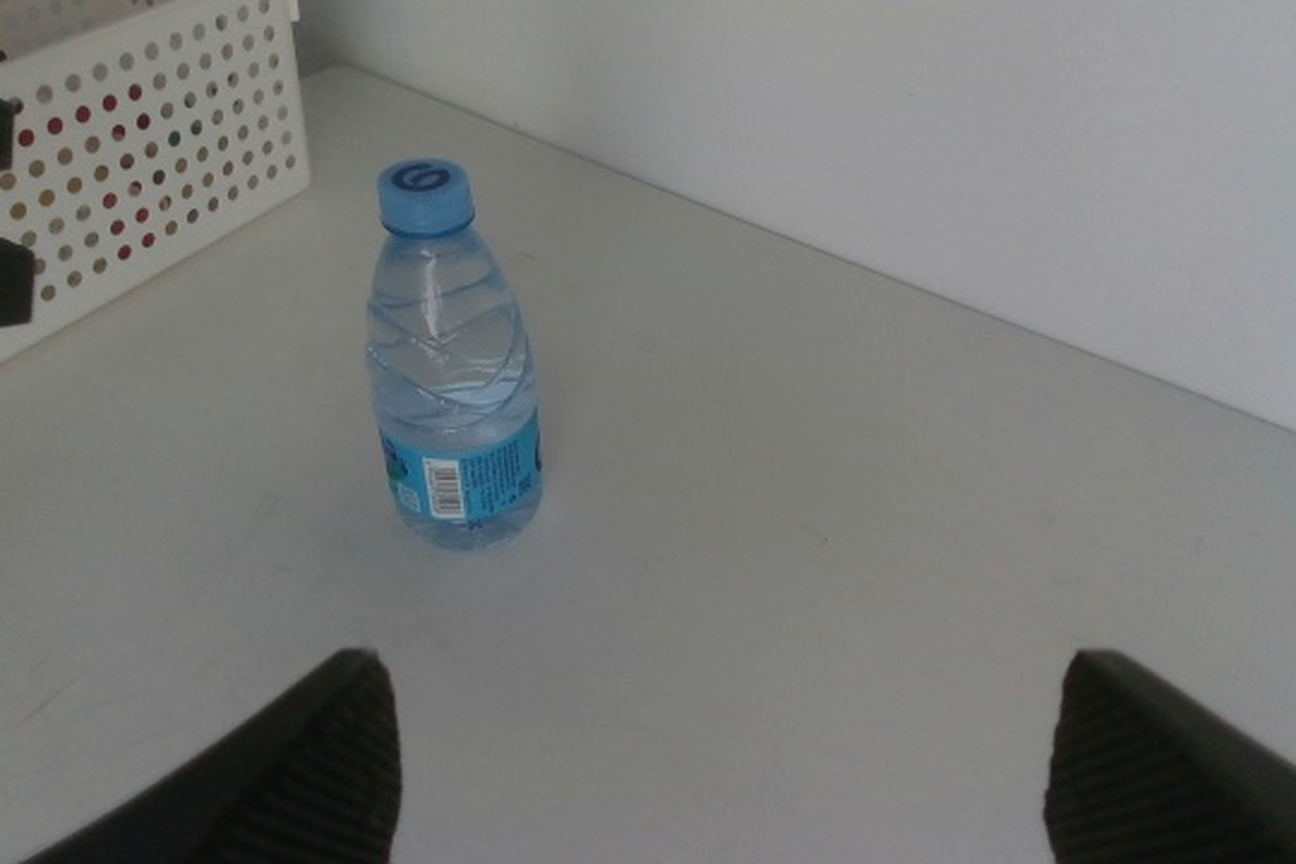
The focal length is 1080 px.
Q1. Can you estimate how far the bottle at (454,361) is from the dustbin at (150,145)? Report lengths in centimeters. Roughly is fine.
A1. 29 centimeters.

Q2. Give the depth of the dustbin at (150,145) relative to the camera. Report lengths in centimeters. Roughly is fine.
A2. 58 centimeters.

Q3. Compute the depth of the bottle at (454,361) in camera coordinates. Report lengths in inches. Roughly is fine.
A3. 16 inches.

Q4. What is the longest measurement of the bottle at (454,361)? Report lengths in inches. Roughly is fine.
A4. 6 inches.

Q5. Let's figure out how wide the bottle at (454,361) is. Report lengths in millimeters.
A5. 63 millimeters.

